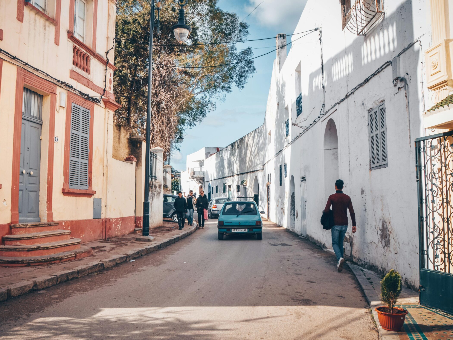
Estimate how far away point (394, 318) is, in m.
4.516
